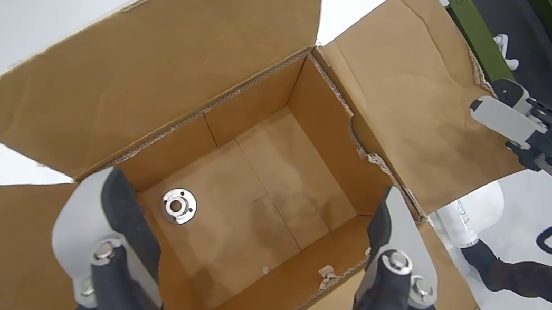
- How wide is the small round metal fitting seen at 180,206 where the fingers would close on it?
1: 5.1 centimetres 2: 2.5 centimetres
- 1
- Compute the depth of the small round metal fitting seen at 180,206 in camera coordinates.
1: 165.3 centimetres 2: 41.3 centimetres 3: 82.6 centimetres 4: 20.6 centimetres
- 2
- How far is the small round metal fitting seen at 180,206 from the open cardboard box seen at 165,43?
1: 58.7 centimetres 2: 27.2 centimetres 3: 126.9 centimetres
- 2
